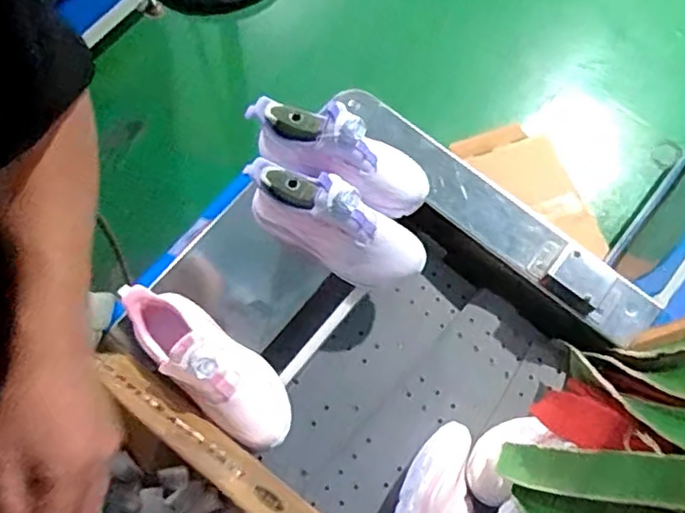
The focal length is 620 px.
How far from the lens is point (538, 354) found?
781 mm

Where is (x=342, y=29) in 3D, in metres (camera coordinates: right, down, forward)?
(-0.002, -0.865, 2.363)

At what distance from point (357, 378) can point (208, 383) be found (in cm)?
21.3

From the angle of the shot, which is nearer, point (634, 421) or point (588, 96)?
point (634, 421)

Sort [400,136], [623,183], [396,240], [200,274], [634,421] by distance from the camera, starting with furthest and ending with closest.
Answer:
[623,183], [200,274], [400,136], [396,240], [634,421]

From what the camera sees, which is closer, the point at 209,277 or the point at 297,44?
the point at 209,277

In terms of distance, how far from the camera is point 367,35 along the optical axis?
91.99 inches

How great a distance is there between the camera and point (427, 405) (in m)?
0.768

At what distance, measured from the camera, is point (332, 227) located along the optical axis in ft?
2.341

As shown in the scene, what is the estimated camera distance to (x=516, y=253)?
771 mm

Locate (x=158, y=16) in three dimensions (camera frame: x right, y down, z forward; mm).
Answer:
(-504, -657, 1698)

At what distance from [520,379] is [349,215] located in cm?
30.7

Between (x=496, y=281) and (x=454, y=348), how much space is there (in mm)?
103

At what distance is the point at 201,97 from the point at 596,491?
1.456 meters

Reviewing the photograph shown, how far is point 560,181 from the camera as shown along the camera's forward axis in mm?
1547

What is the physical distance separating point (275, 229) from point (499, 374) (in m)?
0.334

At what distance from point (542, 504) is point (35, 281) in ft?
1.757

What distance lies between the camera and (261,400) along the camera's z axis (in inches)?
26.71

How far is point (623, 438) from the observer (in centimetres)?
60.3

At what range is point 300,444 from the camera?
2.537ft

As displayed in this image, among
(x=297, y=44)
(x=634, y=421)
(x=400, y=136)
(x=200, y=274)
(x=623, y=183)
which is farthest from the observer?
(x=297, y=44)

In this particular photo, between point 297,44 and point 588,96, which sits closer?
point 588,96

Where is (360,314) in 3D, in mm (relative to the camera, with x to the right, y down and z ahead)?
(23, 75, 802)
